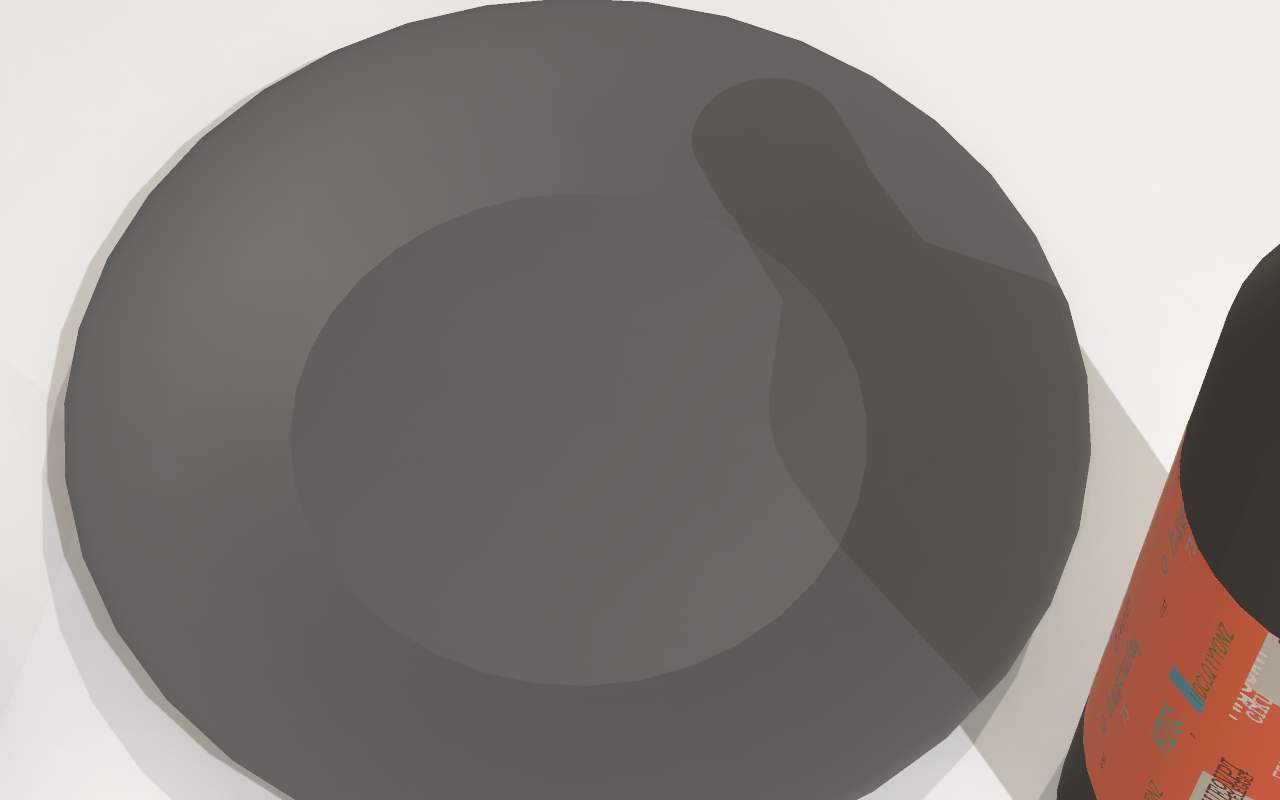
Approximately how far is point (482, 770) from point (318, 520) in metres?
0.081

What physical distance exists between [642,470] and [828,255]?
79mm

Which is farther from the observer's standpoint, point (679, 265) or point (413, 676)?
point (679, 265)

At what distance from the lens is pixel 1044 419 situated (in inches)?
24.95

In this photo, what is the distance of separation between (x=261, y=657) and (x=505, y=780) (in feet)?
0.211

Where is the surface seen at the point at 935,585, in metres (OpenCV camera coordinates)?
(0.069, 0.043, 0.615)

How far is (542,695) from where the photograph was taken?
0.607 meters

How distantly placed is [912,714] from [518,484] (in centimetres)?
11.4

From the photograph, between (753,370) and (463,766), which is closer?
(463,766)

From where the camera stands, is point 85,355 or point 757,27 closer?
point 85,355

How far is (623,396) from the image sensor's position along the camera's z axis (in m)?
0.652

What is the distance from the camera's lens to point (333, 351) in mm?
658

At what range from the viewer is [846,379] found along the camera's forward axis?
25.80 inches

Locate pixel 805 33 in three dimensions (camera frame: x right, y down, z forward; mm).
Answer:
(45, -100, 720)

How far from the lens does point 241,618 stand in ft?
1.994

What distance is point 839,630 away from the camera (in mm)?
613

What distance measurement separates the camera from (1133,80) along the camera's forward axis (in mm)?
713
